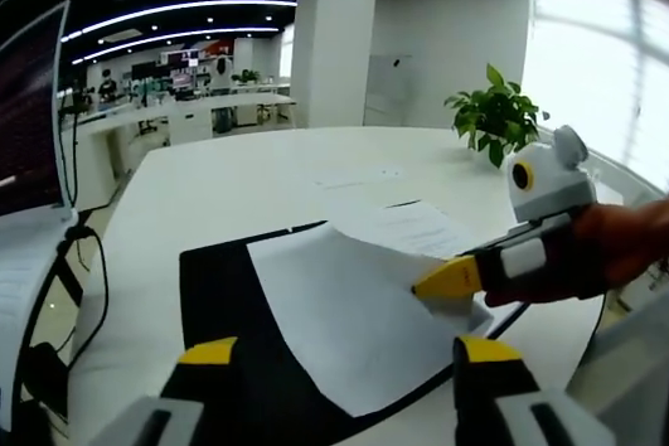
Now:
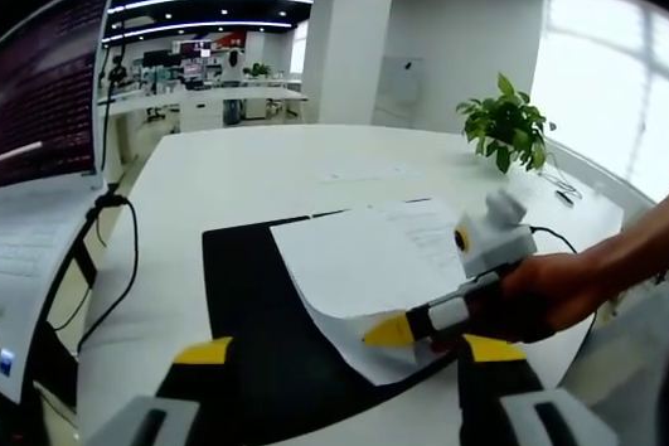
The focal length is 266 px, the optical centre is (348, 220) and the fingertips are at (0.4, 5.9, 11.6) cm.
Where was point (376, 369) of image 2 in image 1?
[366, 392]
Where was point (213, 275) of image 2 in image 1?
[189, 297]
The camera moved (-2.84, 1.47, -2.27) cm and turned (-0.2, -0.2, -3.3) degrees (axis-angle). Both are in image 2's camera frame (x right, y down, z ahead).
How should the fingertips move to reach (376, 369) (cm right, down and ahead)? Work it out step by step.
In image 1: (366, 392)
Lens distortion: too large to triangulate
Depth by eye ≈ 22.8 cm
Right of the camera ≈ 2.7 cm
Down from the camera ≈ 14.5 cm
From the fingertips = (right, down, depth) - fingertips = (2.7, 14.5, 22.8) - (0.4, 5.9, 11.6) = (2.3, 8.6, 11.2) cm
Would closing now pinch that exact spot? no
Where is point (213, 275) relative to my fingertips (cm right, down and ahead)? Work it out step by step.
In image 1: (189, 297)
Lens distortion: too large to triangulate
Depth by eye ≈ 30.6 cm
Right of the camera ≈ -17.4 cm
Down from the camera ≈ 7.1 cm
From the fingertips = (right, down, depth) - fingertips = (-17.4, 7.1, 30.6) - (0.4, 5.9, 11.6) = (-17.8, 1.2, 19.0) cm
Would closing now pinch that exact spot? no
